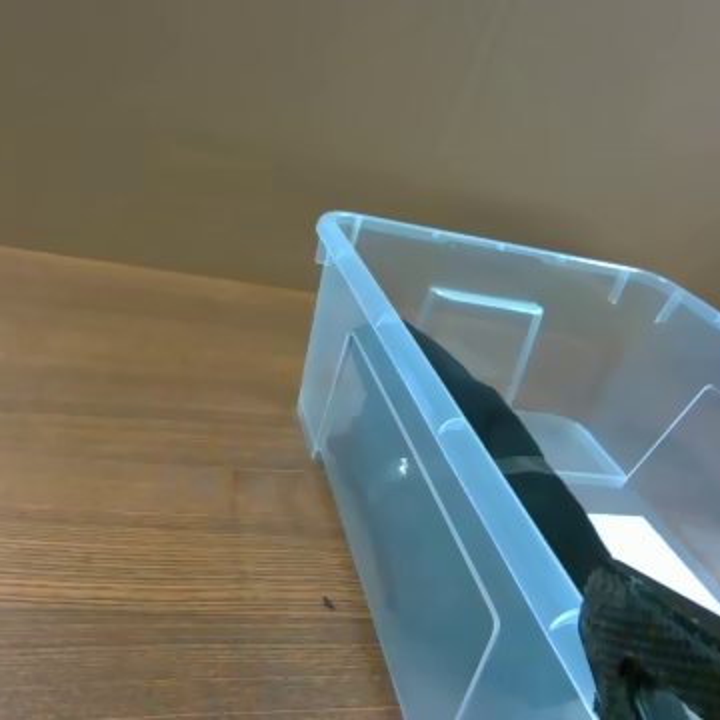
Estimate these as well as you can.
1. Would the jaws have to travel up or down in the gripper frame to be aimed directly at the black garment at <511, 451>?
Down.
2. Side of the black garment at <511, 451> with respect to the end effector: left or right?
Right.
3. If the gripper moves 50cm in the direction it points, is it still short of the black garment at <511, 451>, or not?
No.
